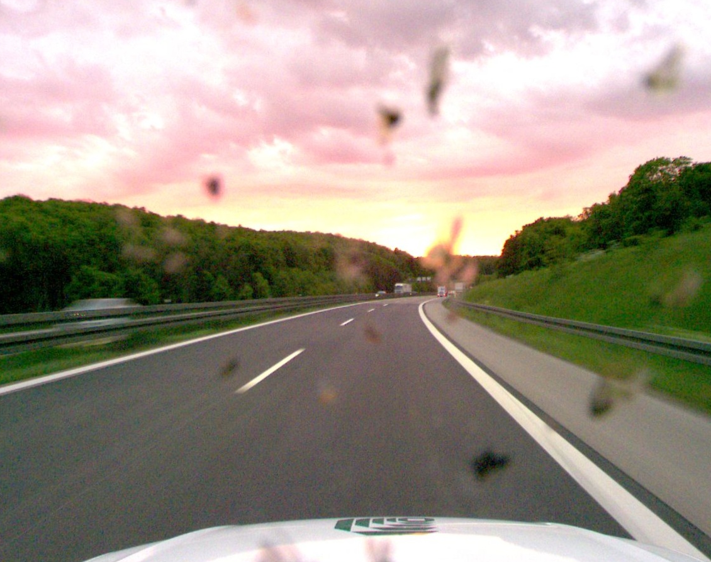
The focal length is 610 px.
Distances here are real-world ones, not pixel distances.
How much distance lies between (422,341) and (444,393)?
365 inches

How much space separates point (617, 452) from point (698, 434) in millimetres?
1249

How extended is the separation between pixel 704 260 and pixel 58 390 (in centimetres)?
1906

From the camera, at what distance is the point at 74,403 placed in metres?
8.60

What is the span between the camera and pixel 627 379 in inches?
374

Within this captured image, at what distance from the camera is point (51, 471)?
536 cm

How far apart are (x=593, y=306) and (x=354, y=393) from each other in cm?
1610

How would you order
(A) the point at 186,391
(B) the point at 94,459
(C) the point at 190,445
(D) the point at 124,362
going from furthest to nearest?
1. (D) the point at 124,362
2. (A) the point at 186,391
3. (C) the point at 190,445
4. (B) the point at 94,459

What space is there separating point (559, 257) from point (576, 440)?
29732 mm

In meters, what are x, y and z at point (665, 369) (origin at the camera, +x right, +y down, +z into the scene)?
(4.73, 1.32, 9.10)

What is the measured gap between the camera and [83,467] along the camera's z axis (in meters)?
5.43

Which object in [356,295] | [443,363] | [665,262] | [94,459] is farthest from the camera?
[356,295]

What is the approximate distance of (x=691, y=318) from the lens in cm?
1431

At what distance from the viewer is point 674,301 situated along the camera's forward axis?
16203 millimetres

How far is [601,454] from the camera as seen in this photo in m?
5.51

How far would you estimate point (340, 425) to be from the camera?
6.91 m

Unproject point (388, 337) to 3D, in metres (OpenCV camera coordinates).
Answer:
(1.13, 1.83, 20.16)

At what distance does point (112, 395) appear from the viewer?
9.25 m

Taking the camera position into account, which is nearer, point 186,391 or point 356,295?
point 186,391

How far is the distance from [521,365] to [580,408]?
4467mm

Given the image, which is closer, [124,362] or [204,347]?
[124,362]

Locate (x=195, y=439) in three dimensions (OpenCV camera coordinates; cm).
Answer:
(-166, 163, 641)

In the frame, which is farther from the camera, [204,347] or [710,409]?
[204,347]
